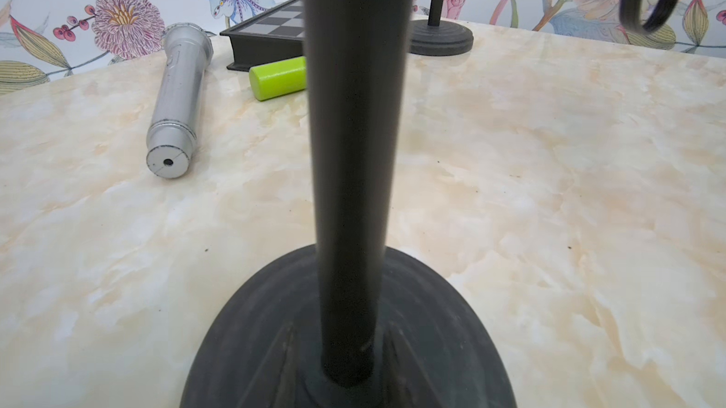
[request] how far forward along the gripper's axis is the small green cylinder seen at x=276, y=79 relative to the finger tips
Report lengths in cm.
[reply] 24.2 centimetres
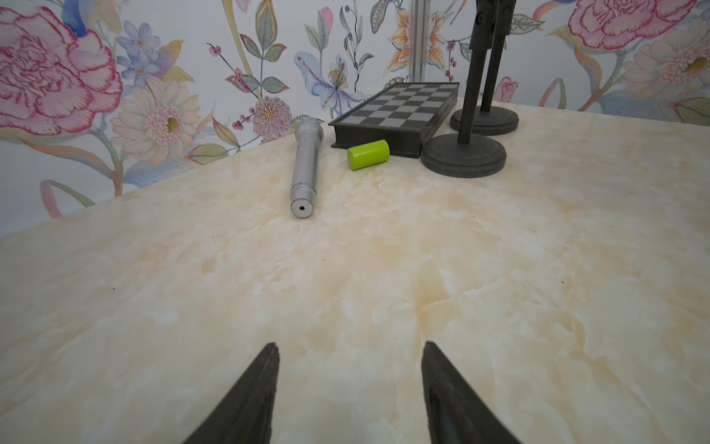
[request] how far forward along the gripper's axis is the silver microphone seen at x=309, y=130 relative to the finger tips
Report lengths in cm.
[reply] 36.0 centimetres
